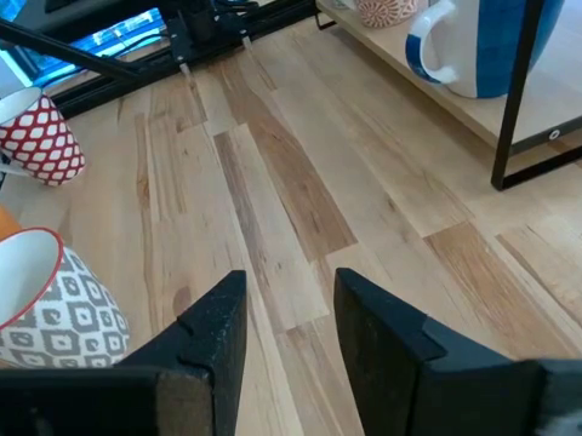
Judging by the photo, is the white handle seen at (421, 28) more to the left or more to the right than the red-and-white checked mug seen at (22, 122)? right
Are the parallel jaws to the right of the grey-patterned white mug seen at (30, 314)? (yes/no) yes
To get the grey-patterned white mug seen at (30, 314) over to the blue mug seen at (474, 26), would it have to go right or left in the image? right
Which way in the image, up or down, should the robot move the blue mug seen at (474, 26) to put it at the red-and-white checked mug seen at (22, 122)? down
The white handle is the goal; which way does the red-and-white checked mug seen at (22, 122) move relative to the camera: farther or closer? closer
Seen from the camera, does the red-and-white checked mug seen at (22, 122) have to move closer or farther to get over to the blue mug seen at (474, 26)? closer
